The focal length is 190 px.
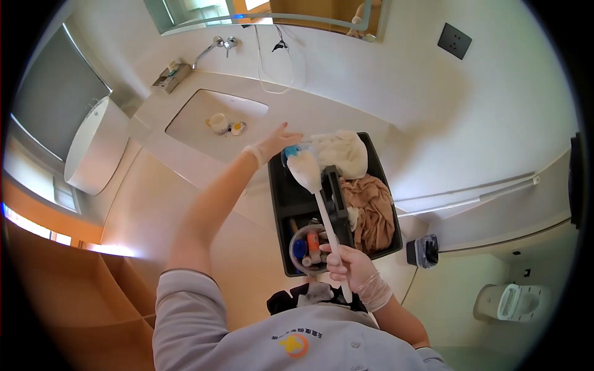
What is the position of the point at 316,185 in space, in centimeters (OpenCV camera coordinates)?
(5.5, 0.9, 46.1)

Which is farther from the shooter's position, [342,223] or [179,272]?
[342,223]

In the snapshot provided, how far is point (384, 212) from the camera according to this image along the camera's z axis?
0.48m

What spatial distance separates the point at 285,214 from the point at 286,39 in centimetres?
63.9

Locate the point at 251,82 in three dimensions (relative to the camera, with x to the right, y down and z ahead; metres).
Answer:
(-0.254, -0.594, 1.014)

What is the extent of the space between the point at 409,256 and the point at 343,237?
121.8 cm

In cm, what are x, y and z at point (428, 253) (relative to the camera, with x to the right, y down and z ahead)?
(109.7, 58.7, 118.8)

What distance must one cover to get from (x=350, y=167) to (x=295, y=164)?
16.1 cm

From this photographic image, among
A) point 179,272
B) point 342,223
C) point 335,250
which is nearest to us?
point 179,272

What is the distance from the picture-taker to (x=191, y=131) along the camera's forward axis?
35.08 inches

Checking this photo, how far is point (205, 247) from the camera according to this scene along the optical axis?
29.5 centimetres

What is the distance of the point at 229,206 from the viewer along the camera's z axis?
0.35 m

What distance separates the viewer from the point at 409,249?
127.8 centimetres

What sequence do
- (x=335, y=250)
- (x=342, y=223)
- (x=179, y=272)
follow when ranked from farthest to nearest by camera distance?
(x=342, y=223) > (x=335, y=250) > (x=179, y=272)

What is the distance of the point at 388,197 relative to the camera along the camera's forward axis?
1.606ft

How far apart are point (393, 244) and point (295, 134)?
16.49 inches

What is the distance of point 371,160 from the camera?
1.794ft

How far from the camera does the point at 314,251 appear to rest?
46.2 cm

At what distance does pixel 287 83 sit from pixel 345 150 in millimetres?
465

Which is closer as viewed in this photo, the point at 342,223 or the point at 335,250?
the point at 335,250

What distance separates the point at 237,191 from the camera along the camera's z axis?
363 mm

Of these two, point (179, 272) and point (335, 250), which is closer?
point (179, 272)

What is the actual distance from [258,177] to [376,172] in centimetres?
38.0
